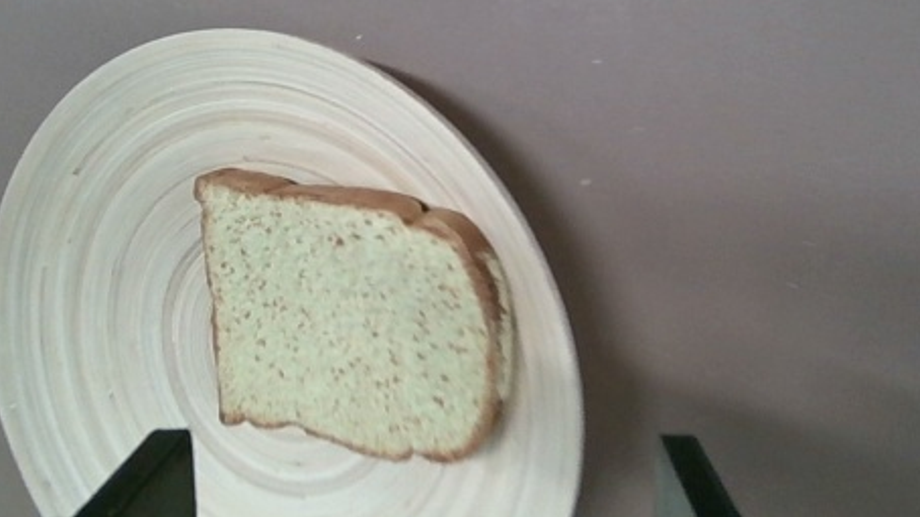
How far laterally do the gripper fingers have to travel to be aligned with the bread, in millimeters? Leave out the unit. Use signs: + is right.
Answer: -35
Determine the axial distance between the fingertips and the bread. (in millimeters) Leave out the unit.
Answer: 146
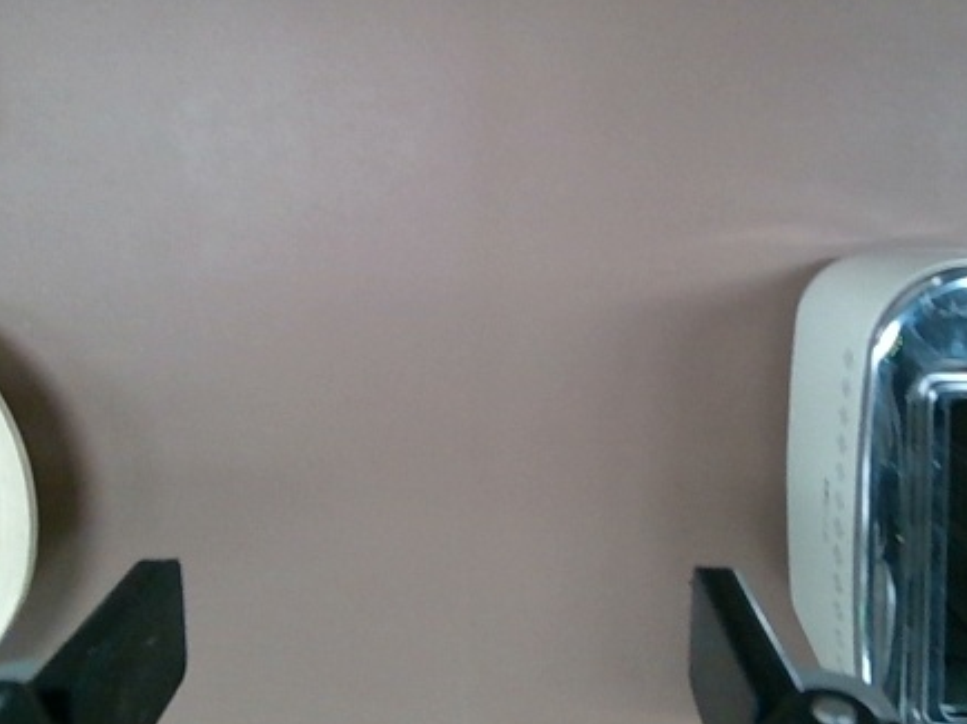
How far laterally do the gripper fingers have to travel to be aligned with the toaster, in millimeters? Leave out the unit. Use signs: + is right.
Answer: 199
Determine the axial distance between the fingertips and the toaster. (in millimeters) Leave out the unit.
Answer: 193
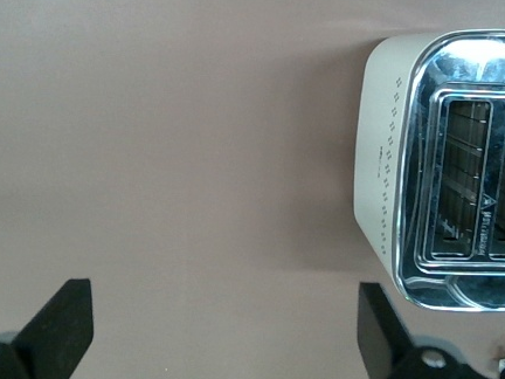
How far laterally do the gripper fingers have to travel to be aligned with the toaster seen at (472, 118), in millimeters? Leave out the unit. Positive means right.
Answer: 194
Determine the axial distance between the fingertips and the toaster. (in millimeters) Leave out the unit.
Answer: 222
